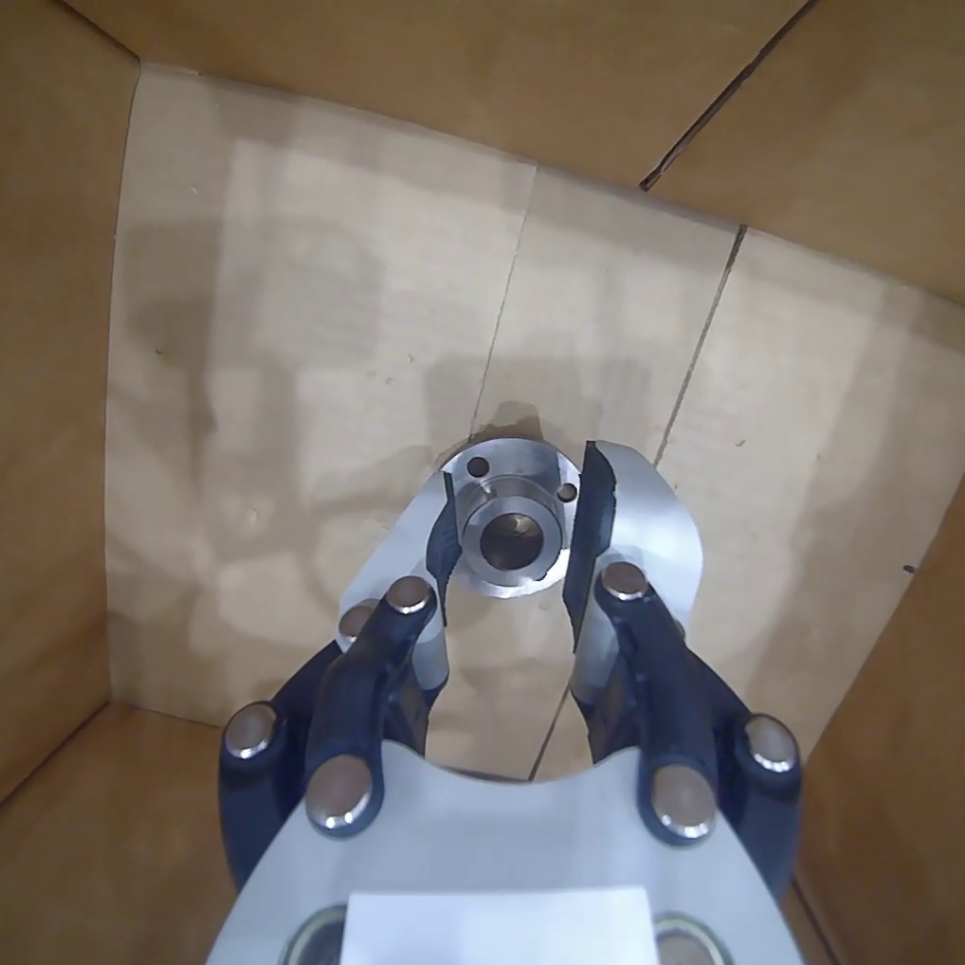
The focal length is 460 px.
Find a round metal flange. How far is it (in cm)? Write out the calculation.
Position in the image: (510, 553)
Opposite edges: (507, 438), (525, 594)
Apparent size = √((525 − 507)² + (594 − 438)²) = 157 px
Real size ≈ 4.5 cm
Depth = focal length × real size / apparent size = 460 × 4.5 / 157 = 13.2 cm
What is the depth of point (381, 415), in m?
0.145
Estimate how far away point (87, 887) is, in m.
0.114
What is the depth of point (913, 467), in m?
0.149
